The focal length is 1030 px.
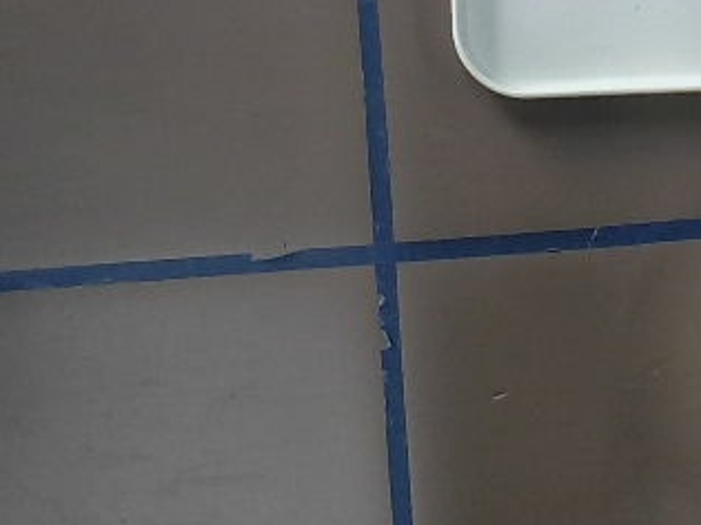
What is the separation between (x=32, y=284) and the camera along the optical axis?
50.4 centimetres

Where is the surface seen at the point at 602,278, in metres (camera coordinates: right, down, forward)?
(0.121, 0.008, 0.494)

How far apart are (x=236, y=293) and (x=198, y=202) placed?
0.156ft

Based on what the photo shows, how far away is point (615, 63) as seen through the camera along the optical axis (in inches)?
19.32

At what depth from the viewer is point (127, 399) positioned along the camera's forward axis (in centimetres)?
50.4

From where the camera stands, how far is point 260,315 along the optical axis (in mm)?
500

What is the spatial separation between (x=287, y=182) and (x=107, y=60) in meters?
0.10

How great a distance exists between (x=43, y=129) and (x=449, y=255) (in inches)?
8.09

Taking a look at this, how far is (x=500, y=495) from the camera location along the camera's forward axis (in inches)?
19.59

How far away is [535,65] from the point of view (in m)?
0.49

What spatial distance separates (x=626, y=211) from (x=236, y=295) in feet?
0.63

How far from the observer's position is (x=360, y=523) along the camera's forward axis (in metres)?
0.50

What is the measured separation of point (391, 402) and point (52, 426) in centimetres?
16.8

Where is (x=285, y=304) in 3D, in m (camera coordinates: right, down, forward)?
(-0.032, 0.021, 0.500)

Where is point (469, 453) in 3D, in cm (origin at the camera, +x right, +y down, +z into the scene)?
(5.8, 9.3, 49.8)

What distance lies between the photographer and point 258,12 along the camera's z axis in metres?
0.50

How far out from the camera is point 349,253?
19.61 inches

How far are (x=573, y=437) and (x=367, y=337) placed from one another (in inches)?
4.39
